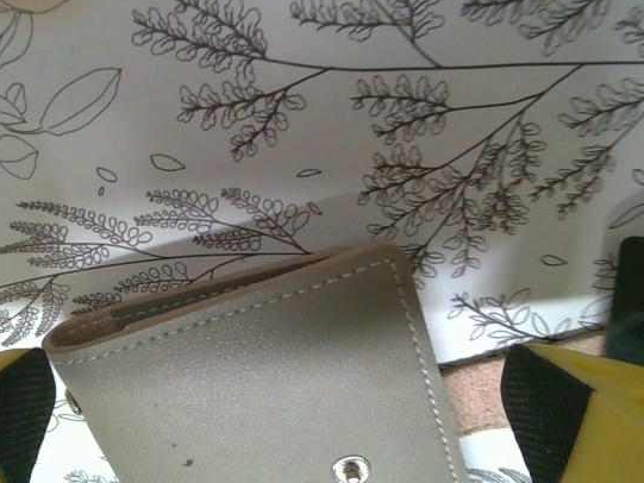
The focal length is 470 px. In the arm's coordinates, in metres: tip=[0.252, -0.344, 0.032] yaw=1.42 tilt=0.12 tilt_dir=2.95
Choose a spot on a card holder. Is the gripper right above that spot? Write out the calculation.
Card holder: at (263, 376)
Going straight down, the gripper lands at: (275, 358)
Error right in the picture ~ -0.002 m
Error up in the picture ~ -0.004 m
Picture right, in the arm's axes = (cos(yaw), sin(yaw)) = (cos(1.42), sin(1.42)) = (0.150, 0.989)
Picture up, in the arm's axes = (-sin(yaw), cos(yaw)) = (-0.989, 0.150)
Move = error right * picture right + error up * picture up = -0.002 * (0.150, 0.989) + (-0.004) * (-0.989, 0.150) = (0.004, -0.003) m
New position = tip + move = (0.252, -0.344) + (0.004, -0.003) = (0.256, -0.347) m
Length of the move = sqrt(0.004**2 + (-0.003)**2) = 0.005 m
Lined up (within 0.02 m)? 0.005 < 0.02, so yes
